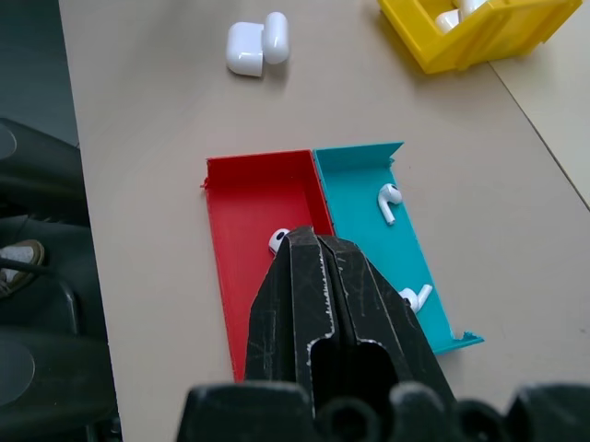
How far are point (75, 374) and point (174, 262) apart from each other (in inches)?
8.01

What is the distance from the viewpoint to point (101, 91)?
28.1 cm

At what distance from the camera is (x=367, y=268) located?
7.3cm

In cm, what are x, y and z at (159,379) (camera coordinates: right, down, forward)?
(-7.4, 9.1, 20.6)

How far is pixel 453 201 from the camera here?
293 mm

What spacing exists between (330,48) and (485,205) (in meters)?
0.201

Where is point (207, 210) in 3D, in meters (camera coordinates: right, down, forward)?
(-0.058, -0.007, 0.254)

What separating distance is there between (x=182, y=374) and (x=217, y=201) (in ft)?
0.370

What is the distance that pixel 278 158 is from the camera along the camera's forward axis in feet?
0.817

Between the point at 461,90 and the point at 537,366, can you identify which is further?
the point at 461,90

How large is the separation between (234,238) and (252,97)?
0.129m

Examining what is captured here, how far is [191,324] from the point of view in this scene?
0.726 feet

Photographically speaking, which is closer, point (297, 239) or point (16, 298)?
point (297, 239)

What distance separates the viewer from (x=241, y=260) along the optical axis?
0.788 ft

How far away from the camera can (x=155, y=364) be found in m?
0.209

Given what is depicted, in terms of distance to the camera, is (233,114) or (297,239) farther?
(233,114)

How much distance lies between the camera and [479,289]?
0.263 m

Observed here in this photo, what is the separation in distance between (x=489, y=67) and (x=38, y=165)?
1.614ft

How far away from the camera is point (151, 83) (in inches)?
11.52

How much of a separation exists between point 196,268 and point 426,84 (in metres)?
0.274

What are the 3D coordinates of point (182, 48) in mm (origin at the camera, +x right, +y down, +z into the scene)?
(-93, -149, 314)

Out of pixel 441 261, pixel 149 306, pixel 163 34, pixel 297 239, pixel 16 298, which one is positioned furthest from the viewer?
pixel 16 298

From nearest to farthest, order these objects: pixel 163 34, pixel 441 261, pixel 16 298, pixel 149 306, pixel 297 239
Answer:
pixel 297 239
pixel 149 306
pixel 441 261
pixel 163 34
pixel 16 298
